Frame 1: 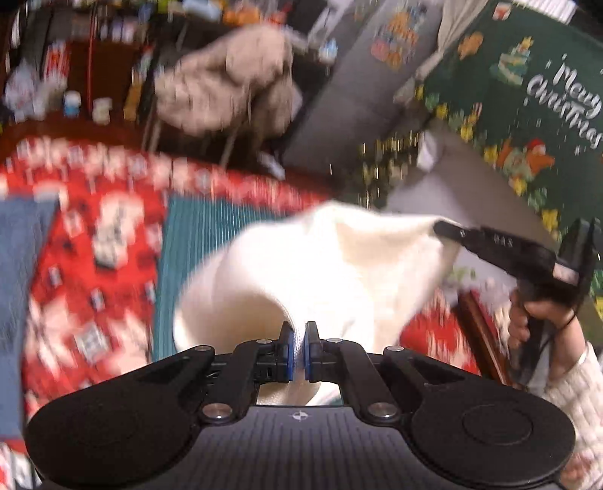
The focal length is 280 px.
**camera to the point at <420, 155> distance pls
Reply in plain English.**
About 1303 millimetres from the camera.

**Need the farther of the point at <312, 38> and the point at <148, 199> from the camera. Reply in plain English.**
Farther: the point at <312, 38>

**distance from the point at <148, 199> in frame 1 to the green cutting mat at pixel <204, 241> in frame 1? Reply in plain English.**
approx 118 millimetres

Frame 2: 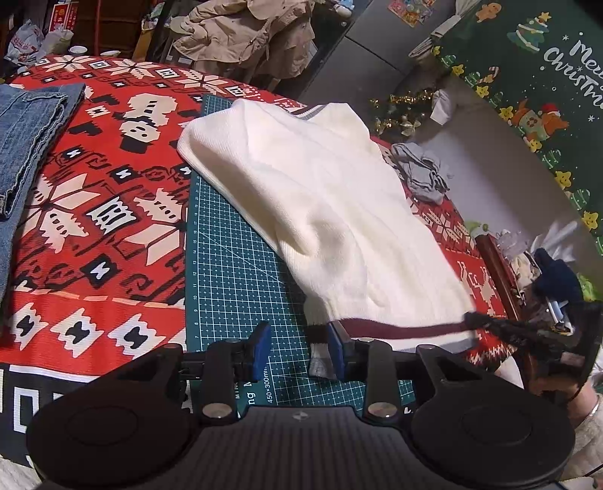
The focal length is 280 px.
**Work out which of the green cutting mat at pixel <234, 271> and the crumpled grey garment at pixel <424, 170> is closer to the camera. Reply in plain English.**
Should be the green cutting mat.

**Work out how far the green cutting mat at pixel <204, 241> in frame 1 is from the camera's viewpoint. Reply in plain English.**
That's 385 millimetres.

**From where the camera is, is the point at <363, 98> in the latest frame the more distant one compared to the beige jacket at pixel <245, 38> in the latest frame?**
yes

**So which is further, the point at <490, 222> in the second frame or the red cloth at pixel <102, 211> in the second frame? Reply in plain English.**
The point at <490, 222> in the second frame, I'd say.

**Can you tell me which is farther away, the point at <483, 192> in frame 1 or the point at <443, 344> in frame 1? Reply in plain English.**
Farther: the point at <483, 192> in frame 1

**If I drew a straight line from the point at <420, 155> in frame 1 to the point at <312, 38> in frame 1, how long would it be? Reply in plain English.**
It's about 1107 millimetres.

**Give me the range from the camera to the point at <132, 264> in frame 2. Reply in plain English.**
It's 183 millimetres away.

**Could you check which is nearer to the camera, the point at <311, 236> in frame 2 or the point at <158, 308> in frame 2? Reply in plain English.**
Going with the point at <158, 308> in frame 2.

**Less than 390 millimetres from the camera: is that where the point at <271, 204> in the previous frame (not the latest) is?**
no

